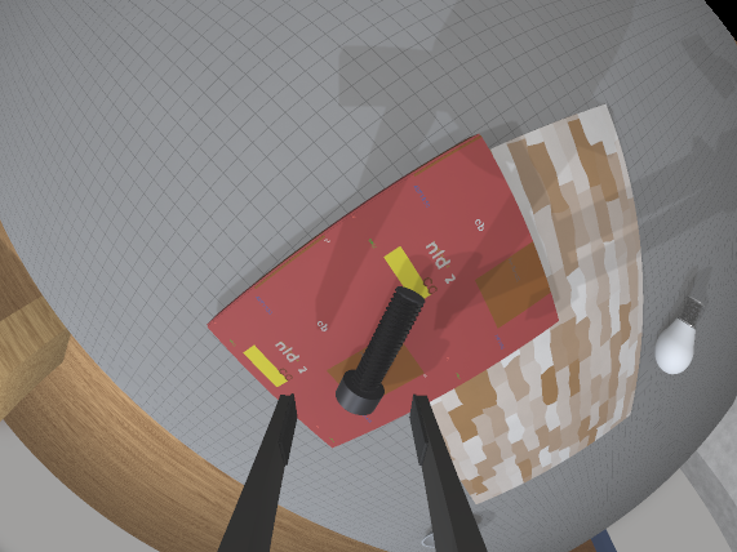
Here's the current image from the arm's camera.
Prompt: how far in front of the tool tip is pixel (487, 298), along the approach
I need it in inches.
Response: 1.5 in.

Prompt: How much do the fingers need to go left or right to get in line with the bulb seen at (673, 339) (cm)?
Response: Right 30.0 cm.

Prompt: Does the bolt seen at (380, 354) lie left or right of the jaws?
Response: Right.

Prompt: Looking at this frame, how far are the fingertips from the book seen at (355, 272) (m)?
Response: 0.065 m.

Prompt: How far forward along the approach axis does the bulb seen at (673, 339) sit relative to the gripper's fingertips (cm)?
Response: 2.9 cm.

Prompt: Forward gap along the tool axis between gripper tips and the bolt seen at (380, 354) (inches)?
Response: 0.7 in.

